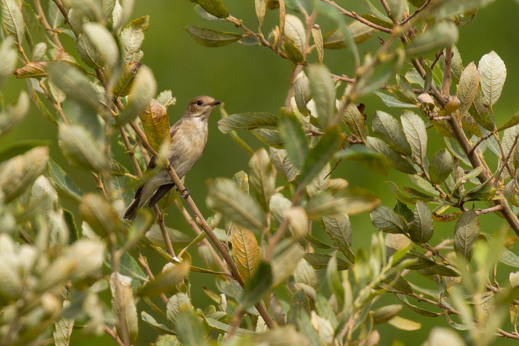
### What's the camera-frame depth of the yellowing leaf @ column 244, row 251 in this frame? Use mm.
807 millimeters

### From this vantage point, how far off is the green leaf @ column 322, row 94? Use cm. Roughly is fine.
66 centimeters

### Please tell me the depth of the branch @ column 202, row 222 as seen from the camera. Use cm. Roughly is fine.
87 centimeters

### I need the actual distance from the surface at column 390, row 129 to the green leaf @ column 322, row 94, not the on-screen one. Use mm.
214 millimeters

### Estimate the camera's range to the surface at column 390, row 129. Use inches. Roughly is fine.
34 inches

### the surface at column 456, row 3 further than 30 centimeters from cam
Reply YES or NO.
YES

